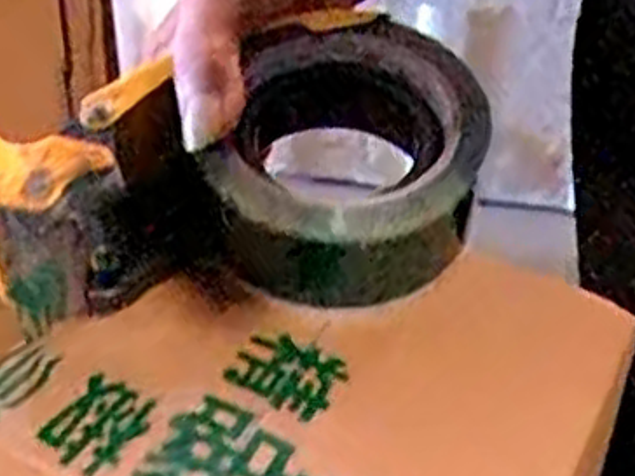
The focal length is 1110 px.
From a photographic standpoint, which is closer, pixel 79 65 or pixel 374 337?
pixel 374 337

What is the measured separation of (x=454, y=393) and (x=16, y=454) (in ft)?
0.46

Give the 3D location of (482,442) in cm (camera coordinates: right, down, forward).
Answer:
(5.0, 6.2, 35.0)

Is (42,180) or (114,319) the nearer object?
(42,180)

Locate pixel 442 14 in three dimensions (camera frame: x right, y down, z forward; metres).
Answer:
(0.086, -0.154, 0.769)

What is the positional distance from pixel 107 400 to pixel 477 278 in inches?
5.21

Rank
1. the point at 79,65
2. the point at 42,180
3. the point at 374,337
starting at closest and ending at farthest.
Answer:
the point at 42,180 → the point at 374,337 → the point at 79,65

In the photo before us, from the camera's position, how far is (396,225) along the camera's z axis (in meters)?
0.35

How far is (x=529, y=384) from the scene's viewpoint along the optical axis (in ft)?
1.21

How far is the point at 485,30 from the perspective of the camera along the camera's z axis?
2.525 ft

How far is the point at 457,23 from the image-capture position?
77.1 centimetres

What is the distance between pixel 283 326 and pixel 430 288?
0.171 feet

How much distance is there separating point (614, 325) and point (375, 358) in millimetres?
82

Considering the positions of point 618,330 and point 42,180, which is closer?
point 42,180

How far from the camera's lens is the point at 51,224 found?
0.34 m

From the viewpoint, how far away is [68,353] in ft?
1.22

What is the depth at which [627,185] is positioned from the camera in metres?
0.51

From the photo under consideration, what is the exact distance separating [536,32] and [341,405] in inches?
18.42

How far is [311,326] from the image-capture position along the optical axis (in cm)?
38.0

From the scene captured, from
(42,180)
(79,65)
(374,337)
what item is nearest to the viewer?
(42,180)

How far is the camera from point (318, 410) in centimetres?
35.8

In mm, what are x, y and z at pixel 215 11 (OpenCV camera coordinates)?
(-35, -78, 375)

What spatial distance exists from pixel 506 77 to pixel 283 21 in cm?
40.8
